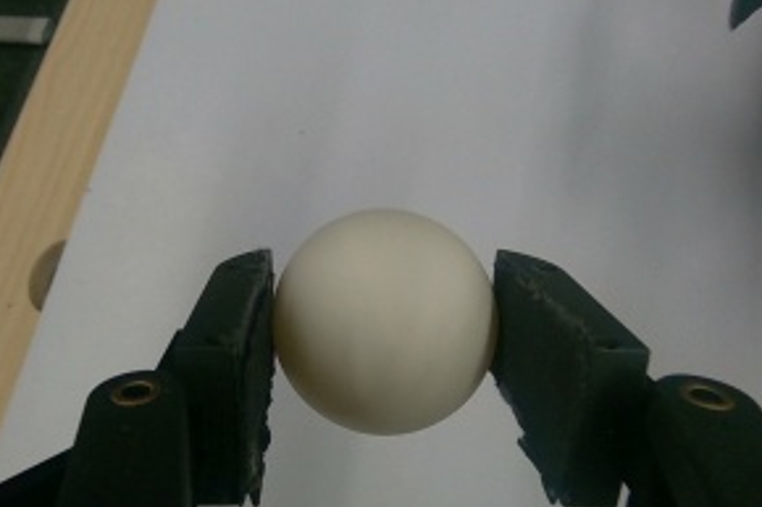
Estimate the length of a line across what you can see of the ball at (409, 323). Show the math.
Physical size ≈ 3.2 cm
Opposite edges: (277, 323), (492, 323)
Apparent size = 492 - 277 = 215 px
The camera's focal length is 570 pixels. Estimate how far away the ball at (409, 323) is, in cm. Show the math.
Distance = focal length * physical size / apparent size = 570 * 3.2 / 215 = 8.5 cm
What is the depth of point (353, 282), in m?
0.081
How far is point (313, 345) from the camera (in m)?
0.082
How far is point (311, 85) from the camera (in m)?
0.329
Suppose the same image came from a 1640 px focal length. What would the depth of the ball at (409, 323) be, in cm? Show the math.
Distance = focal length * physical size / apparent size = 1640 * 3.2 / 215 = 24.4 cm
